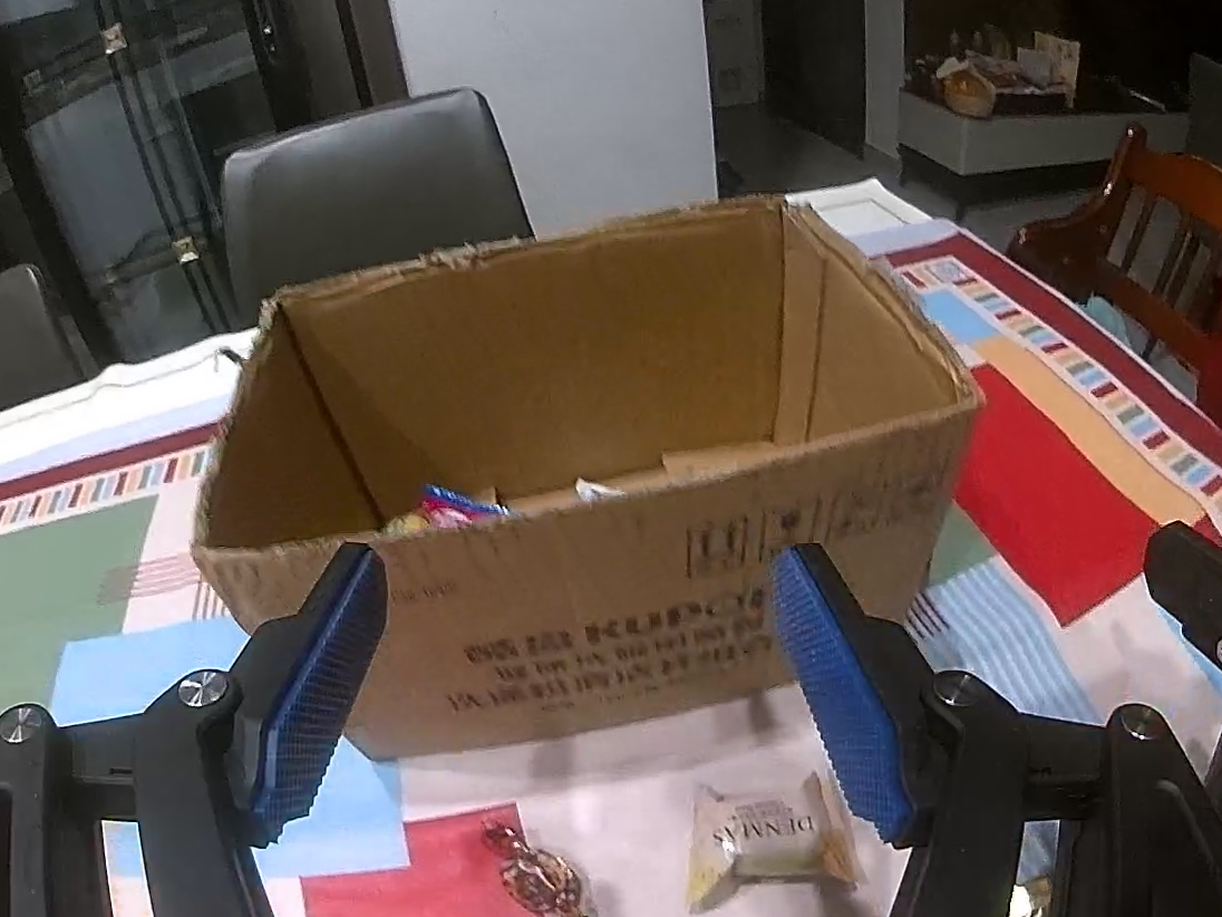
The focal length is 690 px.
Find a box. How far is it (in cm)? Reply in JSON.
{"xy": [733, 345], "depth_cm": 32.6}
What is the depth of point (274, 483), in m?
0.23
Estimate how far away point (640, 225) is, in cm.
28.4
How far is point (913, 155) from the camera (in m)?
2.26
